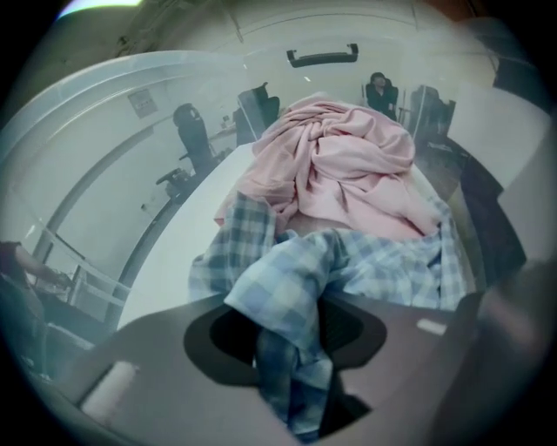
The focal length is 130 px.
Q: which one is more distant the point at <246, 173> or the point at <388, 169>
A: the point at <246, 173>
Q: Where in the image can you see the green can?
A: not in this picture
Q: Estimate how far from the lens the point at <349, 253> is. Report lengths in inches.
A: 3.7in
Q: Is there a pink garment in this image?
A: yes
